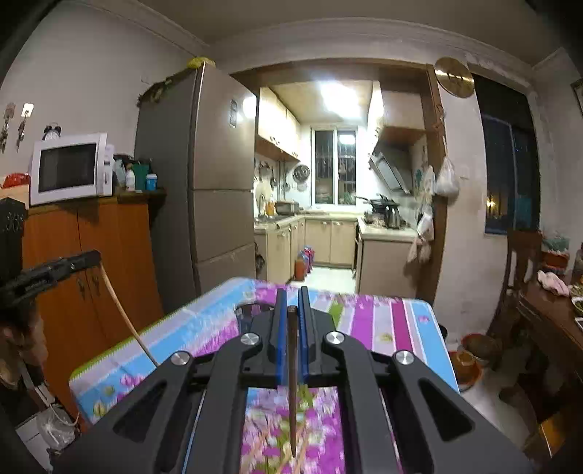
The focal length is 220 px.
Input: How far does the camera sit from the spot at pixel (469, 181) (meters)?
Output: ~1.146 m
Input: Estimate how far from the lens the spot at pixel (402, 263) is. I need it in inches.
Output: ~65.2 in
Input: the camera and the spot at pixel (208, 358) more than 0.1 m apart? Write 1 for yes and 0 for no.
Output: 0
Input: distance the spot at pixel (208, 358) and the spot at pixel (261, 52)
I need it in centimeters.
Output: ~203.2 cm
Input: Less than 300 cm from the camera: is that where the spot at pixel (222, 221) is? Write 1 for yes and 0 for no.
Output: 1
